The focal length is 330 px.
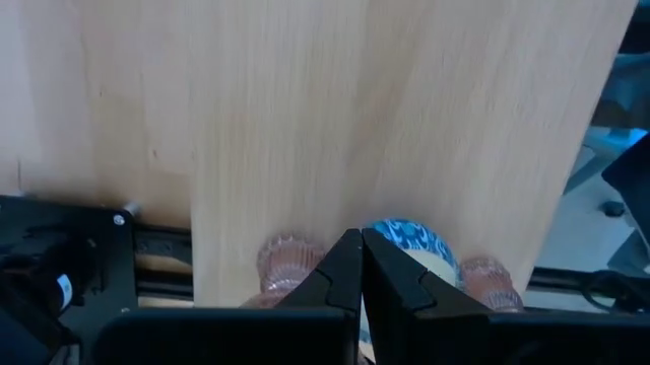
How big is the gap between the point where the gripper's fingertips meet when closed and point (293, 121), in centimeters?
7.4

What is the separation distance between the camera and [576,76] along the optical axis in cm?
15.6

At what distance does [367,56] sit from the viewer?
149 millimetres

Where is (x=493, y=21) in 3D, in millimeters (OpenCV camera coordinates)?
(74, -74, 146)

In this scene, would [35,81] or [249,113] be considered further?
[35,81]

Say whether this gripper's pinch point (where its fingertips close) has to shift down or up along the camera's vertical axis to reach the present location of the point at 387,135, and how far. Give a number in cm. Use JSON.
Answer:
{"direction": "up", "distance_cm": 4.4}

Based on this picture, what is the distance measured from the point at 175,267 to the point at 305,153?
0.821ft

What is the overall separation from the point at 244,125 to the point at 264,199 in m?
0.039

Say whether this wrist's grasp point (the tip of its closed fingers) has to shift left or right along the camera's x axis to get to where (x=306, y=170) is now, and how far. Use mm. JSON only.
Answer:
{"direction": "left", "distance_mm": 21}

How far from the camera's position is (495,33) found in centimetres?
14.8

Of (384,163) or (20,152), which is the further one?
(20,152)

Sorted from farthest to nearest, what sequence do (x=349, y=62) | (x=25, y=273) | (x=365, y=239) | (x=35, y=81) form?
1. (x=35, y=81)
2. (x=25, y=273)
3. (x=349, y=62)
4. (x=365, y=239)

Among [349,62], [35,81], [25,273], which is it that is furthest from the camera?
[35,81]

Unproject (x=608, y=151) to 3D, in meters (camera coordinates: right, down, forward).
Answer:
(0.910, -0.111, 1.053)

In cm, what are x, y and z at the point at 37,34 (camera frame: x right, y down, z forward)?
(-24.0, -12.5, 26.9)

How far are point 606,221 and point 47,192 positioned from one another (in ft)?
5.268

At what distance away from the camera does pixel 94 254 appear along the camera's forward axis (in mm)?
307

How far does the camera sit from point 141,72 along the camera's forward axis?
0.282 meters

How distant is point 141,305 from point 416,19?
14.64 inches

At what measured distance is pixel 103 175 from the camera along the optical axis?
1.025 ft

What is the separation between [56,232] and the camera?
0.962 ft

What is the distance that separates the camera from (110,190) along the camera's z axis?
12.50 inches

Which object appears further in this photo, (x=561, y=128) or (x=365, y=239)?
(x=561, y=128)

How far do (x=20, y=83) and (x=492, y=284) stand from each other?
39.5cm

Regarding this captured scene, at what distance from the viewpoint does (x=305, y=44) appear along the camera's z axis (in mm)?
146

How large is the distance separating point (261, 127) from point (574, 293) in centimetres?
40.4

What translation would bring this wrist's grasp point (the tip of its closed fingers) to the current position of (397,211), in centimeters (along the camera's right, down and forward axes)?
(2.7, -0.5, 6.7)
